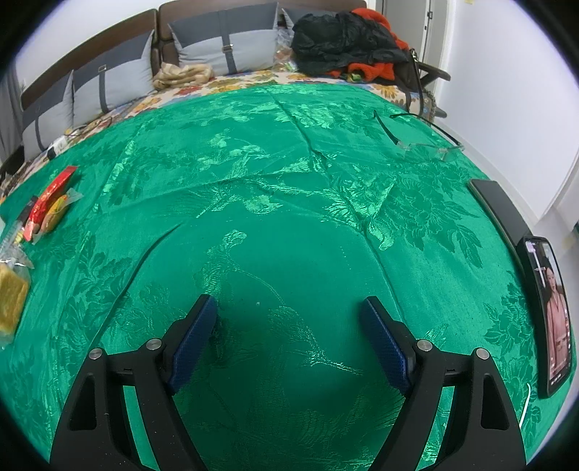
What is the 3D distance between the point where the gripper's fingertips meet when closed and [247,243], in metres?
0.046

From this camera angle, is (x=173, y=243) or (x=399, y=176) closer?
(x=173, y=243)

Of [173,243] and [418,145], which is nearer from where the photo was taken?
[173,243]

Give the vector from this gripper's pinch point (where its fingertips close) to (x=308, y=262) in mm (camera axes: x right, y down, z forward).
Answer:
(12, -23, 7)

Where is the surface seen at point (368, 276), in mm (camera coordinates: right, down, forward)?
(50, 22, 129)

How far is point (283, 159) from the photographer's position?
0.206 metres

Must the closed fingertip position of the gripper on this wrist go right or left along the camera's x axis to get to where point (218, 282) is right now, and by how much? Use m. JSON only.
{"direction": "left", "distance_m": 0.042}

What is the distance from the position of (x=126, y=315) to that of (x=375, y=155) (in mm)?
263

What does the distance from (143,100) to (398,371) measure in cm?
119.5

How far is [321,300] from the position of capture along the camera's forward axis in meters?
0.121

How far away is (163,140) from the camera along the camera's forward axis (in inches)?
10.06

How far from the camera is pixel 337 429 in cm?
7.7

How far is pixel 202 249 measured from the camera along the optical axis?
14.2 centimetres

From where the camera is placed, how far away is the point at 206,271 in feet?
0.433

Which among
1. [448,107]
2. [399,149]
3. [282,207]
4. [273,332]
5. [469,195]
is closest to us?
[273,332]

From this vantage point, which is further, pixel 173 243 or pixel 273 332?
pixel 173 243

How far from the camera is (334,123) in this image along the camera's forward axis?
267mm

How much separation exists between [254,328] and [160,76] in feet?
4.019

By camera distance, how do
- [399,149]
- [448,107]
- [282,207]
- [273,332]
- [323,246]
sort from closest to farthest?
[273,332]
[323,246]
[282,207]
[399,149]
[448,107]

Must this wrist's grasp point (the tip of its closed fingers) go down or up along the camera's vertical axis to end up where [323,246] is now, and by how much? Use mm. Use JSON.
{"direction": "up", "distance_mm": 32}

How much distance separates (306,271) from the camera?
13.2cm

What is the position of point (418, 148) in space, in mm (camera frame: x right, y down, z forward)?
(169, -118, 236)

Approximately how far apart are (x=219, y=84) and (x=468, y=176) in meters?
0.930

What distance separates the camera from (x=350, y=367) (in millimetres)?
97

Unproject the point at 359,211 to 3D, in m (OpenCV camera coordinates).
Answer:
(0.054, -0.021, 0.163)

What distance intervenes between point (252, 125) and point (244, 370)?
10.67 inches

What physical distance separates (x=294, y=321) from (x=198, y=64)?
44.93 inches
